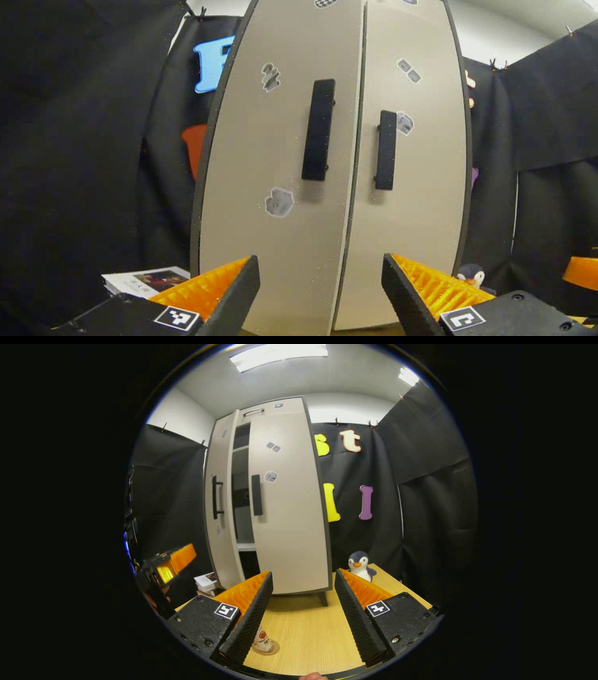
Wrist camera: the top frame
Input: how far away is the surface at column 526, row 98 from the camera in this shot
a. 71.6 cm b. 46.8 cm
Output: a.
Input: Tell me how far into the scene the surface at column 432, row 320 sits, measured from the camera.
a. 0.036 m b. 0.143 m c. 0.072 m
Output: c.
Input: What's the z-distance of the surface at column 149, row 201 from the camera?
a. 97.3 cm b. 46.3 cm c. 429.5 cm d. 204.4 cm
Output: a.
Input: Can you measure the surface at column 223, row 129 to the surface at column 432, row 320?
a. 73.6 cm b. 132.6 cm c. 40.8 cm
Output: c.
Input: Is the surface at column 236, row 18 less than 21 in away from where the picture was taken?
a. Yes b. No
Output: b.
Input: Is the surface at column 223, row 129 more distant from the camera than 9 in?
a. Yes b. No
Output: a.
